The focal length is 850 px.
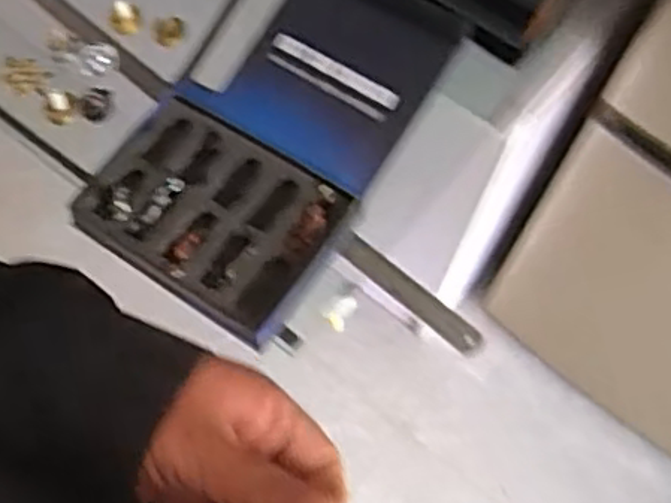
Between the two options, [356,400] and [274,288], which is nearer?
[274,288]

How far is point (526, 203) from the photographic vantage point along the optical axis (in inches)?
52.56

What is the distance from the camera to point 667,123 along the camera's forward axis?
1218 millimetres

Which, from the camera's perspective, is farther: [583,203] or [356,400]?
[356,400]

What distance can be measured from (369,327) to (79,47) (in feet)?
2.679

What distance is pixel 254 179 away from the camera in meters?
0.875

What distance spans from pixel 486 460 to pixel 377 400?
206mm

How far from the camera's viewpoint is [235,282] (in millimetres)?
816

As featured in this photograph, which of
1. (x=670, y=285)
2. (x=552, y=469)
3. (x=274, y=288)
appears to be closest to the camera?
(x=274, y=288)

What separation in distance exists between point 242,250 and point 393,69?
23.7 cm

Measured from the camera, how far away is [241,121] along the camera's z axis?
2.934ft

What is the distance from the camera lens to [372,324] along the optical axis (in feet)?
5.203

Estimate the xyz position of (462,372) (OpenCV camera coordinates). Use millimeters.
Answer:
(216, 214, 1580)

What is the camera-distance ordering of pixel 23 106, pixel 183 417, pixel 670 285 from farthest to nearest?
pixel 670 285 > pixel 23 106 > pixel 183 417

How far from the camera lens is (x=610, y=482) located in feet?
4.956

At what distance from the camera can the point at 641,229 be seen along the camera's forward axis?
4.184 ft

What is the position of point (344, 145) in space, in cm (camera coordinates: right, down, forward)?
(0.6, -10.8, 87.2)

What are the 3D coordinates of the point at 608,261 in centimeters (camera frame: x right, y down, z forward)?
(39.8, 1.4, 135.9)

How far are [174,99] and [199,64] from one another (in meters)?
0.046

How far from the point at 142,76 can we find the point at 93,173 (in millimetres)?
140

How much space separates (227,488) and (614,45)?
0.868 m

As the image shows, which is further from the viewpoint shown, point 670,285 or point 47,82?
point 670,285

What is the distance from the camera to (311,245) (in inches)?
33.68
